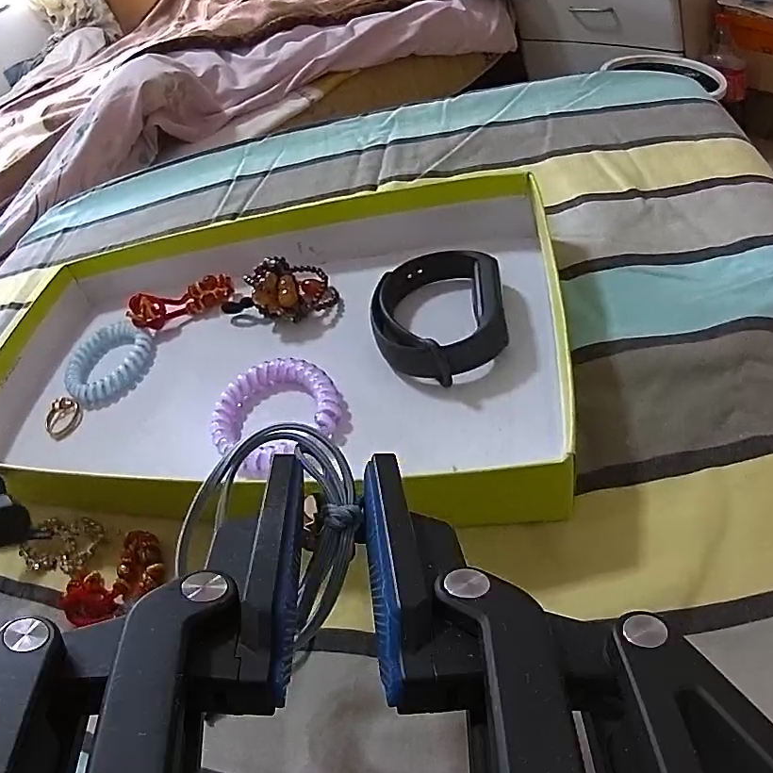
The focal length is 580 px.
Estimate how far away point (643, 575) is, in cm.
13.6
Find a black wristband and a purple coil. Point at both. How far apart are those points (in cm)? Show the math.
Black wristband: pixel (407, 353), depth ≈ 20.9 cm
Purple coil: pixel (266, 378), depth ≈ 23.9 cm
Gap in the image plane ≈ 5.6 cm
Depth gap = 23.9 - 20.9 = 3.0 cm
Distance = sqrt(gap in the image plane^2 + depth gap^2) = sqrt(5.6^2 + 3.0^2) = 6.4 cm
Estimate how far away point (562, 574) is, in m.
0.147
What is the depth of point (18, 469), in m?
0.209
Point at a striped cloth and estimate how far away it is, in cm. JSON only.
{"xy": [764, 493], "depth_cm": 13.5}
